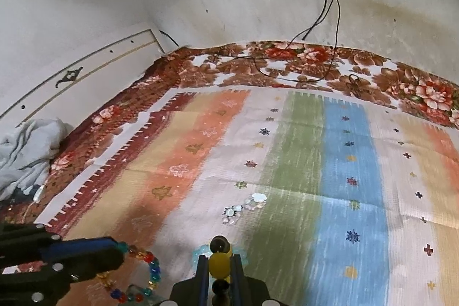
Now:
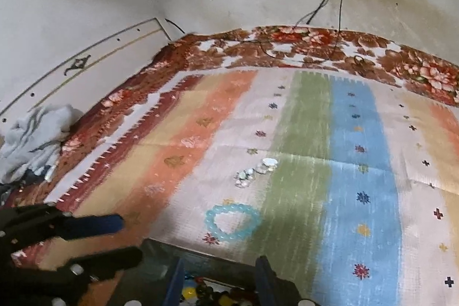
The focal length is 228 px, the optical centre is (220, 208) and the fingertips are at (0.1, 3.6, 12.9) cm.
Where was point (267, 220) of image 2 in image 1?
[254, 262]
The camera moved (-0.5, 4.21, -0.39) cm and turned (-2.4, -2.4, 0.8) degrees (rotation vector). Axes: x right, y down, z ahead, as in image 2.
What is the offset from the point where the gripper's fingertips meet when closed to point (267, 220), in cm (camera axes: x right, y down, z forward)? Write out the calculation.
Same point in image 1: (254, 262)
Lens distortion: small
With the camera's turn undone = (254, 262) rotated by (2.4, 2.4, -0.8) degrees = (264, 252)
Parallax in y = 252 - 220 = 32 px
Pixels from centre = 252 - 208 = 44 px
Depth = (focal length * move down - pixels from centre * move ahead) / parallax = (228 * 4.21 - 44 * (-0.39)) / 32 = (959.88 - (-17.16)) / 32 = 977.04 / 32 = 30.5 cm
Right of the camera = (x - centre x) * depth / focal length = (267 - 220) * 30.5 / 228 = 6.3 cm
Down from the camera = (y - centre y) * depth / focal length = (220 - 208) * 30.5 / 228 = 1.6 cm
From the fingertips = (right, down, depth) - fingertips = (6.3, 1.6, 30.5) - (0.1, 3.6, 12.9) = (6.2, -2.0, 17.6) cm
Between the fingers? no
